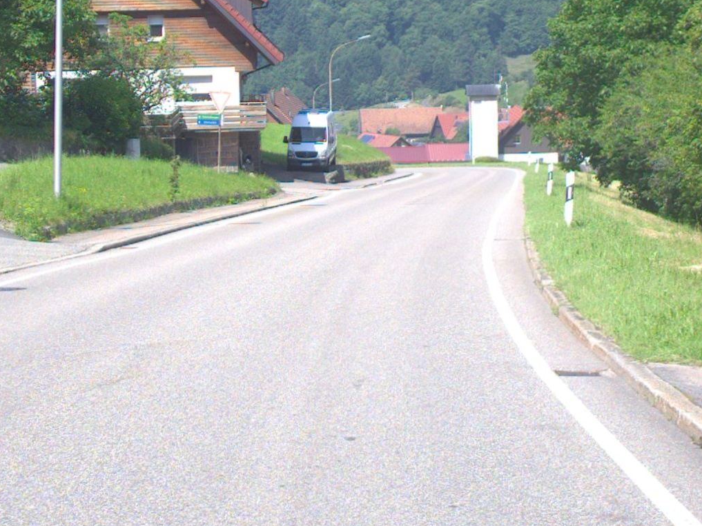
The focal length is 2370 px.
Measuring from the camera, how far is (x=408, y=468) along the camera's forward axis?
1176 centimetres

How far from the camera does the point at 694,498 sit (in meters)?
11.0

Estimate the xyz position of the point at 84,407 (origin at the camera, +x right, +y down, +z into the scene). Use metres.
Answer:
(-1.63, 0.88, 14.42)

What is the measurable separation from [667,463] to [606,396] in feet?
10.8

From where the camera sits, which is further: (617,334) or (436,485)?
(617,334)

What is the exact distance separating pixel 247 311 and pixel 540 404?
836cm

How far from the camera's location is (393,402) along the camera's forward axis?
1495 cm

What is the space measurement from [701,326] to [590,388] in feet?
7.97

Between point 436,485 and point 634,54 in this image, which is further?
point 634,54

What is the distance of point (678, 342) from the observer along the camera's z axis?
17.5m

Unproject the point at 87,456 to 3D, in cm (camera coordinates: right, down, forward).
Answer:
(-136, 99, 1215)

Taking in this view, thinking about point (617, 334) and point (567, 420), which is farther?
point (617, 334)

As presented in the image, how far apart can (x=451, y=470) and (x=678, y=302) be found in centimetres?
918

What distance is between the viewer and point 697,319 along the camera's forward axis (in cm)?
1928

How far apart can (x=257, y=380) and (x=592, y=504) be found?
18.9 feet

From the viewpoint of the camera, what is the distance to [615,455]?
12.5 m

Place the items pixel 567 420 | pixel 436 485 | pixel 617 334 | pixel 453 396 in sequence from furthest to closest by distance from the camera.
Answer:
1. pixel 617 334
2. pixel 453 396
3. pixel 567 420
4. pixel 436 485

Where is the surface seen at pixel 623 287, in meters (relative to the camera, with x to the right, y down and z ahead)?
(2.68, 0.24, 23.40)

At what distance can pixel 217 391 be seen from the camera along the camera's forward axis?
611 inches

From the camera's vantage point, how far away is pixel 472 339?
64.4 ft

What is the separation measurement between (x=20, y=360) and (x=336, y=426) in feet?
15.3

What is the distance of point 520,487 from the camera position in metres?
11.3

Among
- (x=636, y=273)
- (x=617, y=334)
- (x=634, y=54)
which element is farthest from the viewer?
(x=634, y=54)
